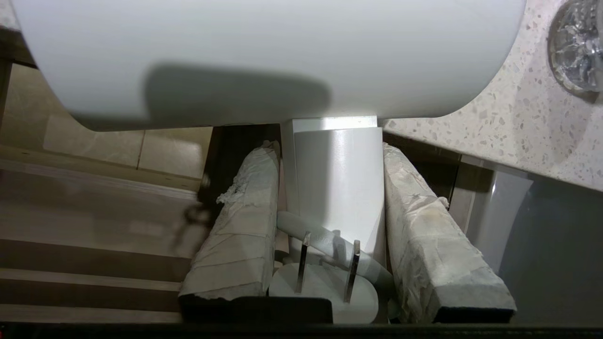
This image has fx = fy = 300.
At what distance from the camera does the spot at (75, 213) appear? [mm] Its depth is about 603 millimeters.
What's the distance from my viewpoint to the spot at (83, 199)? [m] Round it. 0.61 meters.
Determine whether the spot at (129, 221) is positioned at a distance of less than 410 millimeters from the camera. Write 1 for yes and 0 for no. 0
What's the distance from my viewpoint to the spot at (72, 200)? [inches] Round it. 24 inches from the camera.
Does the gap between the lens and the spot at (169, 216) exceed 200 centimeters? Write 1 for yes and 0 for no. 0
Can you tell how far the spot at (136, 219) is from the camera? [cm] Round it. Approximately 64 centimeters.
